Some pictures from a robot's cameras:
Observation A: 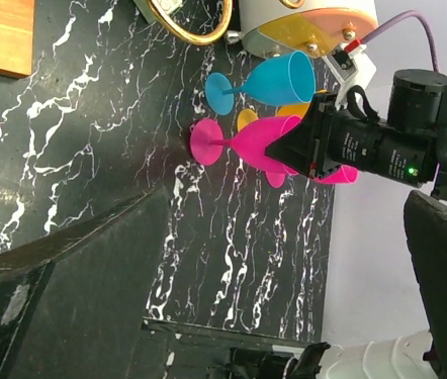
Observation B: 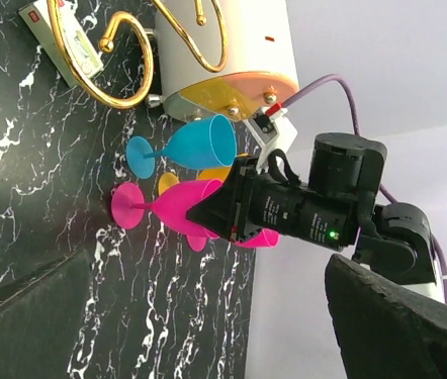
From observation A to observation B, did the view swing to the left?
no
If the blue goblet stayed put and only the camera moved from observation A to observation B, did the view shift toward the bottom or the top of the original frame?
the top
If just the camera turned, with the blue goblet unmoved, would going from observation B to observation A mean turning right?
no
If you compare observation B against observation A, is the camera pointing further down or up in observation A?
down
